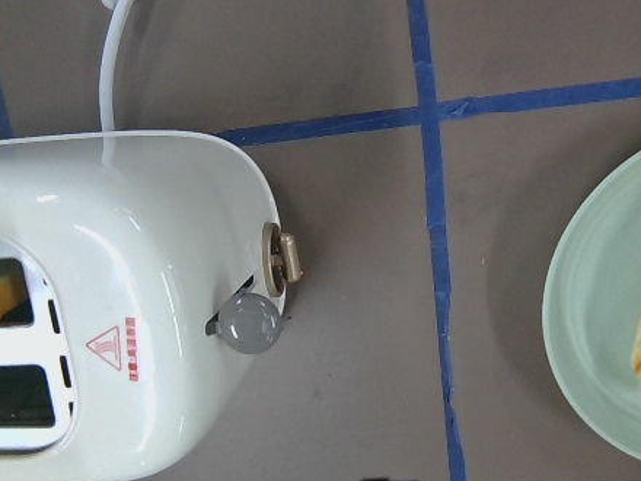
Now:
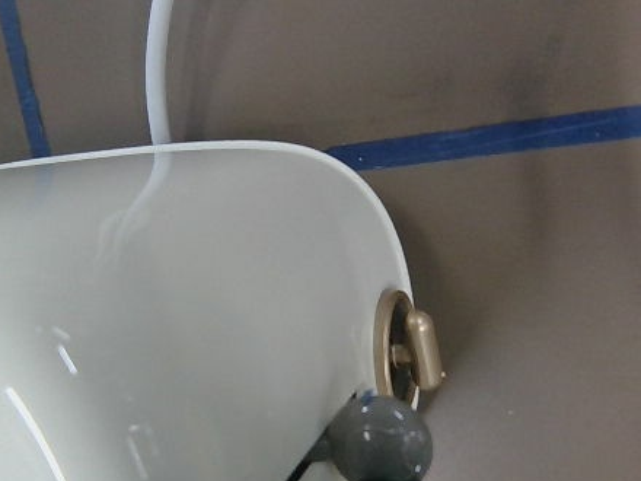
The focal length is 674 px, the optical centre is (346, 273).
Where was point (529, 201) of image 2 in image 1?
[348, 164]
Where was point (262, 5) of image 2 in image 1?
[176, 38]
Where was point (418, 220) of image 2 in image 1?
[282, 178]
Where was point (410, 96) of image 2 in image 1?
[274, 100]
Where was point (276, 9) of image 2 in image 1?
[185, 42]
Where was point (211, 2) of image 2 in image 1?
[140, 34]
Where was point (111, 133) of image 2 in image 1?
[63, 121]
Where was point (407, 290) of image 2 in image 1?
[277, 223]
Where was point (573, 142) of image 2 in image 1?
[371, 128]
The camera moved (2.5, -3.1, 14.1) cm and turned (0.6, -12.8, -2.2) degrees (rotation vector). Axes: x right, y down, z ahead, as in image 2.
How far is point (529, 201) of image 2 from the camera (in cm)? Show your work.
Same point in image 1: (348, 164)
Lens distortion: small
Corrected for the turn = (348, 164) rotated by (-0.6, 12.8, 2.2) degrees = (505, 172)
Parallax in y = 172 - 201 = -29 px
Pixels from centre = 172 - 273 = -101 px
Depth = (focal length × move down - pixels from centre × move ahead) / parallax = (674 × (-3.1) - (-101) × 14.1) / (-29) = (-2089.4 - (-1424.1)) / (-29) = -665.3 / (-29) = 22.9 cm
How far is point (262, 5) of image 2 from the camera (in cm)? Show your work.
Same point in image 1: (176, 38)
Lens distortion: small
Corrected for the turn = (176, 38) rotated by (-0.6, 12.8, 2.2) degrees = (339, 49)
Parallax in x = 339 - 262 = 77 px
Pixels from centre = 339 - 346 = -7 px
Depth = (focal length × move right - pixels from centre × move ahead) / parallax = (674 × 2.5 - (-7) × 14.1) / 77 = (1685 - (-98.7)) / 77 = 1783.7 / 77 = 23.2 cm
